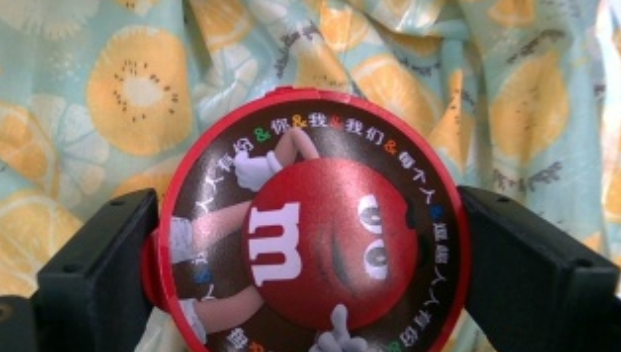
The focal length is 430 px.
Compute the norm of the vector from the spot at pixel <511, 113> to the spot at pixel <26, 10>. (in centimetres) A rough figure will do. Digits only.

19

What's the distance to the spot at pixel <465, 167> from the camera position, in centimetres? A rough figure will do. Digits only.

20

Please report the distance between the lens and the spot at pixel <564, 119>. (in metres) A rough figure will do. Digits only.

0.16

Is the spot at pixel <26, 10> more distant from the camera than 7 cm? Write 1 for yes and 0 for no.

1

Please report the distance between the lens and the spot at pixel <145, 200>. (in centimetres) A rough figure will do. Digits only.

9

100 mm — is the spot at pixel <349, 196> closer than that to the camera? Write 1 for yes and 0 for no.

1

